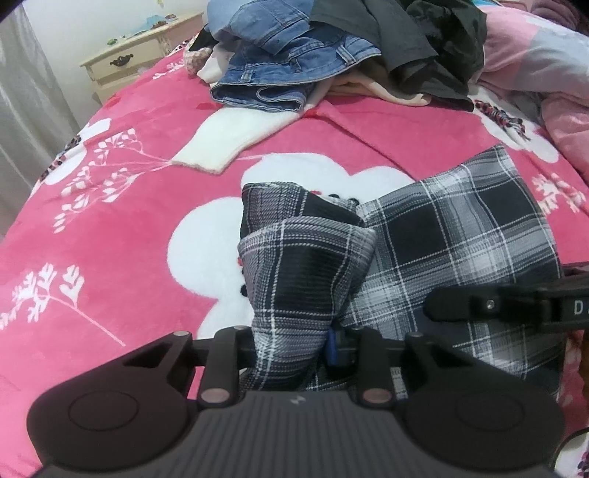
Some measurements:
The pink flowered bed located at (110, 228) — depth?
24.5 centimeters.
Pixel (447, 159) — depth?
26.5 centimeters.
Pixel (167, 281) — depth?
21.1 centimeters.
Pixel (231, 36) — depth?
32.9 centimeters.
